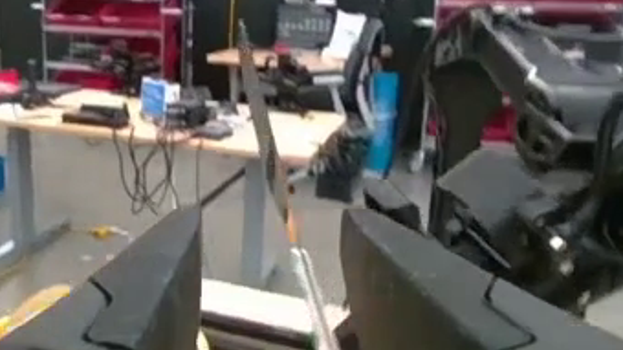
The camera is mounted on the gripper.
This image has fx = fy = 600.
1. Estimate the camera's range to point column 455, row 288. Give it in mm.
77
2. Need depth of point column 15, row 215 from the camera. Give it in mm.
2805
3. State how much farther from the camera point column 519, row 74 is than point column 620, row 175. Give it in mm.
132
